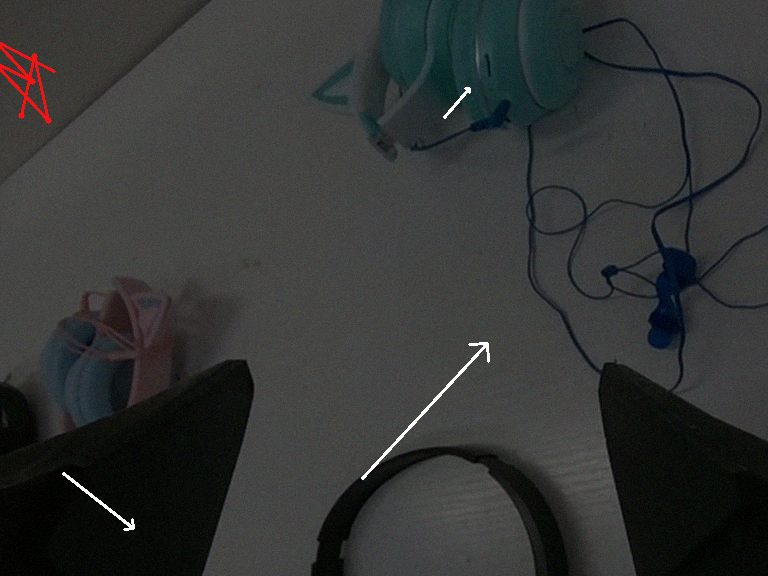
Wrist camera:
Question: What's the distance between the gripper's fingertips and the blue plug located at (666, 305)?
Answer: 192 mm

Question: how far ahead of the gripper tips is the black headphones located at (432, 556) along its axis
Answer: 34 mm

